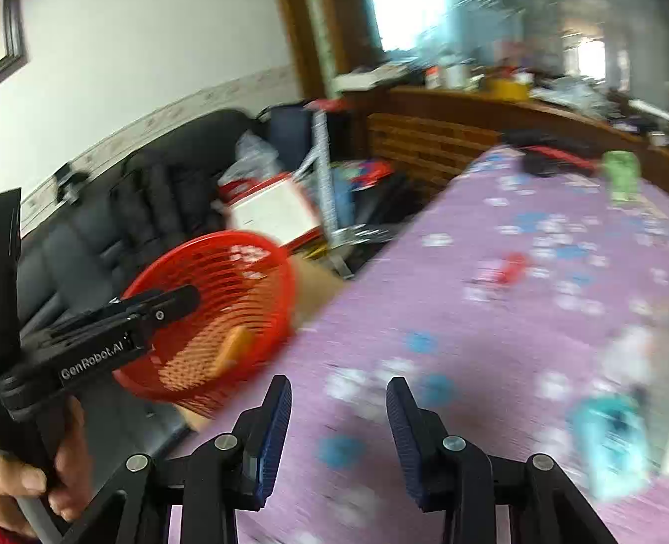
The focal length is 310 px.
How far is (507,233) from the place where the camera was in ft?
1.037

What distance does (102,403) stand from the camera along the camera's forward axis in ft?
2.089

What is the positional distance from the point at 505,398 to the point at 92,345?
9.58 inches

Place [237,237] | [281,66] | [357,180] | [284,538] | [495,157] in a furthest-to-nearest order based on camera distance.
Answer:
1. [281,66]
2. [357,180]
3. [495,157]
4. [237,237]
5. [284,538]

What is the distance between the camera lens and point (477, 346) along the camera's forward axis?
21.4 cm

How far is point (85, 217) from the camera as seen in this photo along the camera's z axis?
776 mm

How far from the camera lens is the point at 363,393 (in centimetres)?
20.0

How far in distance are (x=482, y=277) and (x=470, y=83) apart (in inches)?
34.20

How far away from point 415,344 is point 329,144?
1043 millimetres

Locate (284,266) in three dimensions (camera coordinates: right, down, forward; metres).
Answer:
(-0.045, -0.005, 0.276)

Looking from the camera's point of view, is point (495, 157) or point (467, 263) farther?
point (495, 157)

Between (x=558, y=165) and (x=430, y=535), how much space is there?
1.941 feet

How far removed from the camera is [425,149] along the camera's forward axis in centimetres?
96.5

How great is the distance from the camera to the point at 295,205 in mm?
838

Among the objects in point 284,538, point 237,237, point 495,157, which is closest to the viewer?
point 284,538

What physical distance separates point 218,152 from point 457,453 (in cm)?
122.6

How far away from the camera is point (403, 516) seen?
0.433 ft

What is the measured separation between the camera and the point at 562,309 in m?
0.221

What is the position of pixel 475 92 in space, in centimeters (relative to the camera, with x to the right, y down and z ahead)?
(41.6, -55.3, 73.3)

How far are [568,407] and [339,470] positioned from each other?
17.0 centimetres

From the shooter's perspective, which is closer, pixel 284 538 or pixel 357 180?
pixel 284 538

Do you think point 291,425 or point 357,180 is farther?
point 357,180

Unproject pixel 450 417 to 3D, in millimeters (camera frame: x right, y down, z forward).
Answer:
(78, 95, 176)
